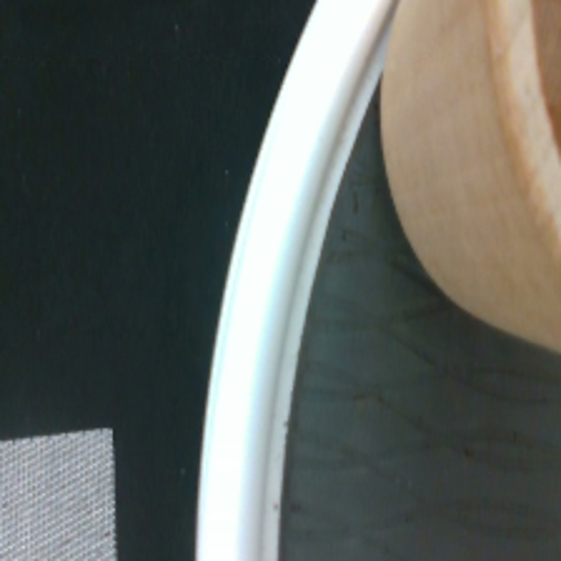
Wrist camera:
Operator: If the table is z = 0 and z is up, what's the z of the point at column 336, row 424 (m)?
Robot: 0.177 meters
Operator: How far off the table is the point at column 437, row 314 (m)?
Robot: 0.176 meters
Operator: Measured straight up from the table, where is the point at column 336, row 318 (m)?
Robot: 0.178 meters
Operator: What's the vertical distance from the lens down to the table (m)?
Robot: 0.312 meters
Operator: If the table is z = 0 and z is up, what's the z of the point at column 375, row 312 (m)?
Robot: 0.177 meters
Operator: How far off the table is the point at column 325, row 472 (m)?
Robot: 0.177 meters
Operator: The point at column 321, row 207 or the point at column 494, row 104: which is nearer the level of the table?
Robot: The point at column 321, row 207
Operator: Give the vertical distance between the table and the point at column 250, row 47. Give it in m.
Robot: 0.000 meters
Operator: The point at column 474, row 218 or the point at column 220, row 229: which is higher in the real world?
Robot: The point at column 474, row 218
